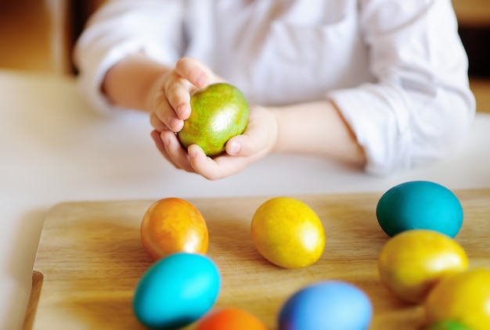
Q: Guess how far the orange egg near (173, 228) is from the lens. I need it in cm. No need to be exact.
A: 56
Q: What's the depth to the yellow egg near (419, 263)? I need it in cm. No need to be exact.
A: 52
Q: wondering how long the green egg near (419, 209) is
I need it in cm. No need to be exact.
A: 6
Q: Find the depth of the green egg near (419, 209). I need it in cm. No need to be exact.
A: 58
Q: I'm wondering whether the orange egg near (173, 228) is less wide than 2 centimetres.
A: No
